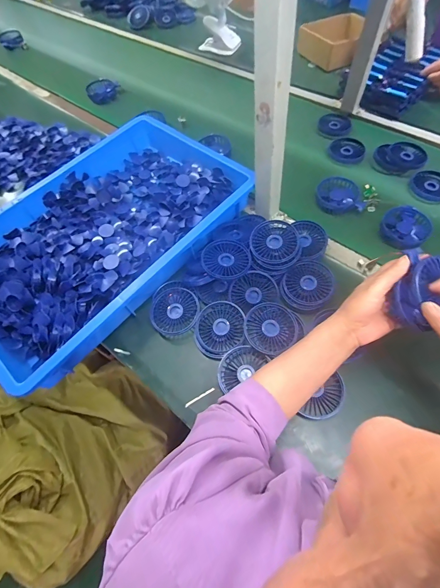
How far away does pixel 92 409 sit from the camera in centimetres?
100.7

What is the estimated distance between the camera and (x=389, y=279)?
0.361m

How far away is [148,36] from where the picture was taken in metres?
1.077

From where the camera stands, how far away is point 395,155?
2.227ft

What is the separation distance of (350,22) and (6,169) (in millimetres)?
1160

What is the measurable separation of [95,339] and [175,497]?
0.372m

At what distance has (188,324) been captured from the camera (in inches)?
21.25

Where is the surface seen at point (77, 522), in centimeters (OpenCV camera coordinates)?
(-40.3, 64.2, 87.7)

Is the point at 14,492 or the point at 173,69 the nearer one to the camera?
the point at 14,492

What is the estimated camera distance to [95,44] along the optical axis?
1.120 metres

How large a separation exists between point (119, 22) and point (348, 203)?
46.24 inches

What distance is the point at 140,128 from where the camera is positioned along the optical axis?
70.9 centimetres

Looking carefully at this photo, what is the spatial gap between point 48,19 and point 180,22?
0.559m

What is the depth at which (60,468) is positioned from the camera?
0.917 metres

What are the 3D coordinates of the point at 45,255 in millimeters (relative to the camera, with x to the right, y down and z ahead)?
(-331, -73, 569)

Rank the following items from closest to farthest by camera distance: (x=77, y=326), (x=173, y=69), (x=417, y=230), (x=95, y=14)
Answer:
1. (x=77, y=326)
2. (x=417, y=230)
3. (x=173, y=69)
4. (x=95, y=14)

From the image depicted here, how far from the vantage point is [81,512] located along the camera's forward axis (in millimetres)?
888

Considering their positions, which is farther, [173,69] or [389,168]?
[173,69]

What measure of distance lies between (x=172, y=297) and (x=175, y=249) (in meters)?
0.091

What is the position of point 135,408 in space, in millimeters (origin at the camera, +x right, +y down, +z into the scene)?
(-284, 379, 1023)

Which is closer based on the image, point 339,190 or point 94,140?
point 339,190

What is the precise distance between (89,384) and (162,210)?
0.703m

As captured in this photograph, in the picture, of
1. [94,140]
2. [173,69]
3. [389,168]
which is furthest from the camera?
[173,69]
